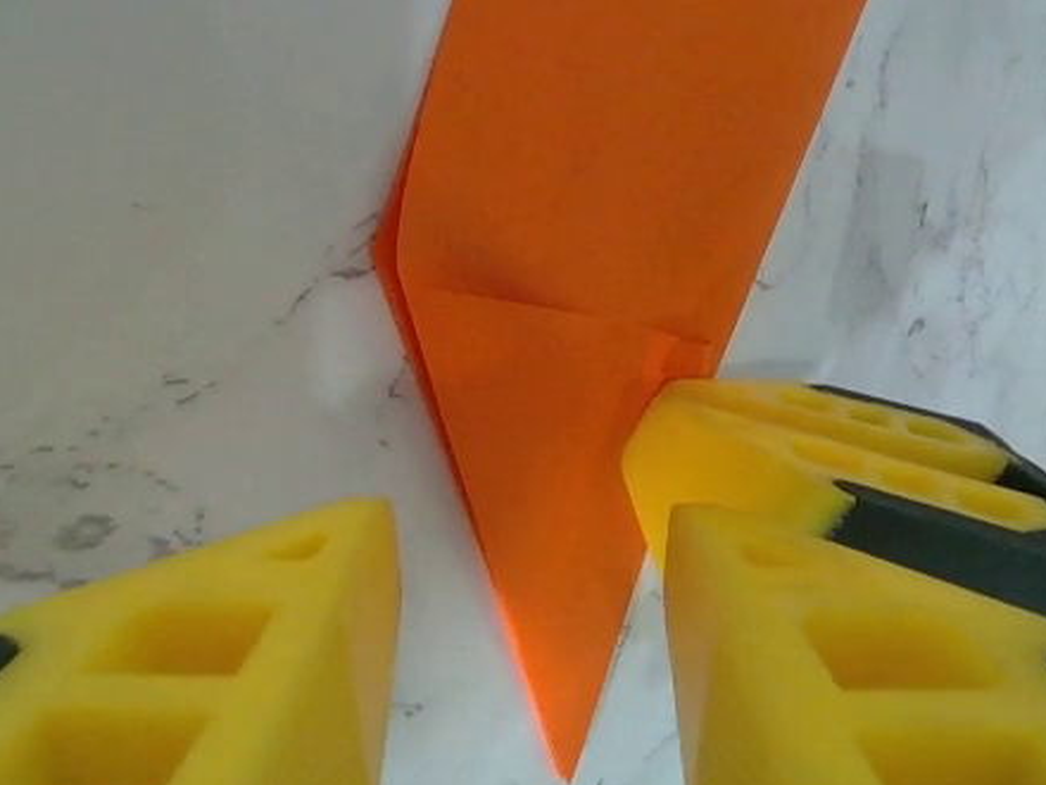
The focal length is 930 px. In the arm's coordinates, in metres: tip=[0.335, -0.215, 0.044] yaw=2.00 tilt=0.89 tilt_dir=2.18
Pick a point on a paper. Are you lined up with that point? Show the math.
Paper: pixel (650, 98)
Where the gripper would land if lowered straight down: (326, 433)
Error right in the picture ≈ 0.065 m
Error up in the picture ≈ 0.032 m
Picture right, in the arm's axes = (cos(yaw), sin(yaw)) = (cos(2.00), sin(2.00)) = (-0.416, 0.909)
Picture up, in the arm's axes = (-sin(yaw), cos(yaw)) = (-0.909, -0.416)
Move = error right × picture right + error up × picture up = 0.065 × (-0.416, 0.909) + 0.032 × (-0.909, -0.416) = (-0.056, 0.046) m
Target = tip + move = (0.335, -0.215) + (-0.056, 0.046) = (0.279, -0.169) m
Length of the move = √((-0.056)² + 0.046²) = 0.072 m
Lined up (within 0.02 m)? 0.072 ≥ 0.02, so no
